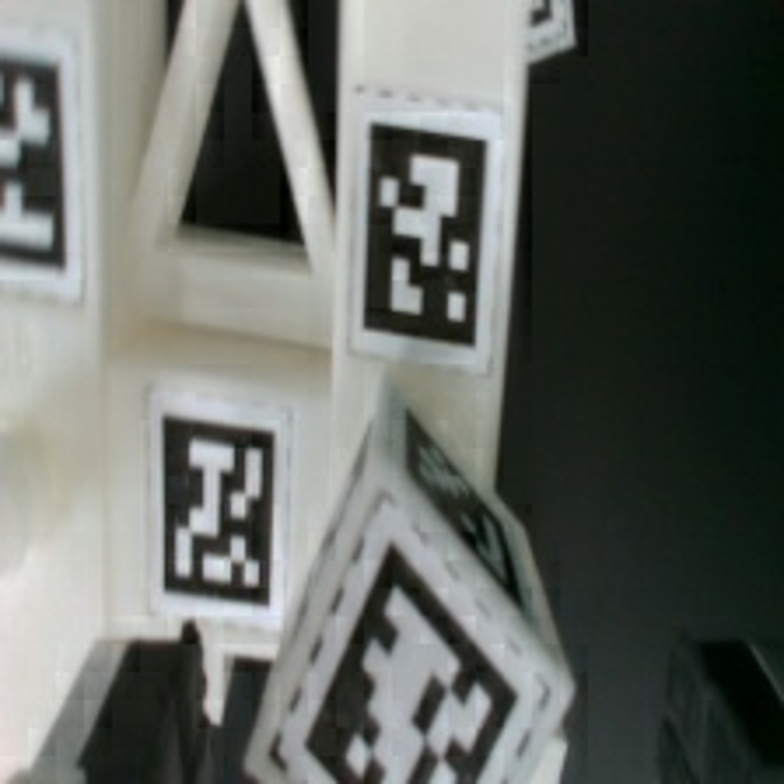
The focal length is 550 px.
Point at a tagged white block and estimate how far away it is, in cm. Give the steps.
Position in the image: (421, 642)
Edges: (311, 580), (571, 686)
Size in the image = √((571 - 311)² + (686 - 580)²) = 281 px
Actual size ≈ 3.3 cm
Distance from the camera = focal length · actual size / size in the image = 550 · 3.3 / 281 = 6.5 cm
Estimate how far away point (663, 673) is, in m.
0.219
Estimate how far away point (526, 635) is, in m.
0.069
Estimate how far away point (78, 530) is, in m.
0.099
